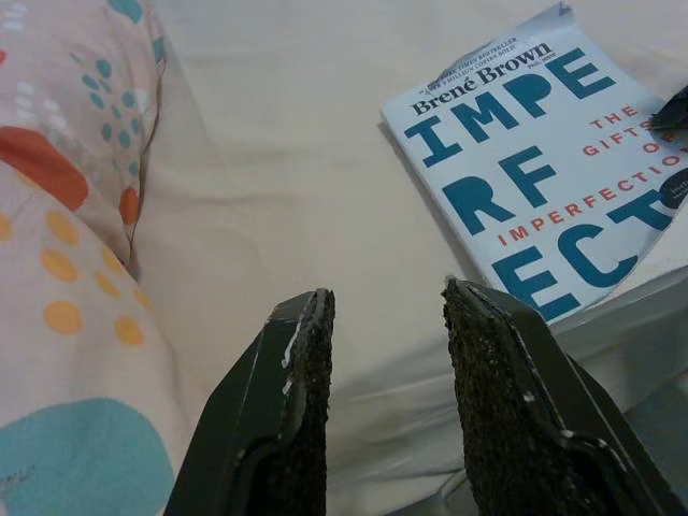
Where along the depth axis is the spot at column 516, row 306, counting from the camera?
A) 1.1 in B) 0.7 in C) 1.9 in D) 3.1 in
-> D)
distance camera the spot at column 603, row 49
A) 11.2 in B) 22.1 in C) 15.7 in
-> A)
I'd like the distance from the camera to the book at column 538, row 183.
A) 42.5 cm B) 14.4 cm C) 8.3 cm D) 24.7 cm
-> D)
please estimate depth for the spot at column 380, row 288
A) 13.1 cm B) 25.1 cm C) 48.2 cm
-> B)
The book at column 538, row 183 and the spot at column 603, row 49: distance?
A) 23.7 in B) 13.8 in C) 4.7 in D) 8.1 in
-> C)
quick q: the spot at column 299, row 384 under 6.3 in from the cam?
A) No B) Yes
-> B)
